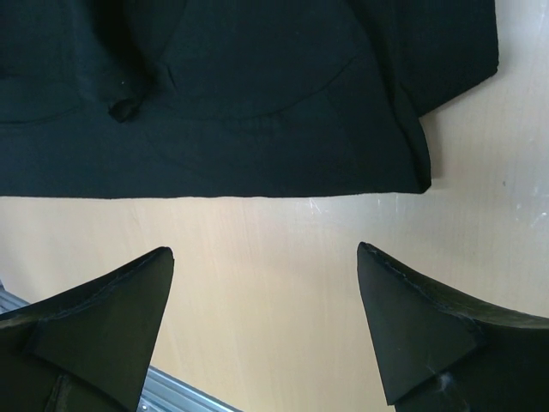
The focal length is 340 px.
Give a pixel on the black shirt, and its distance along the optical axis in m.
(240, 103), 0.225 metres
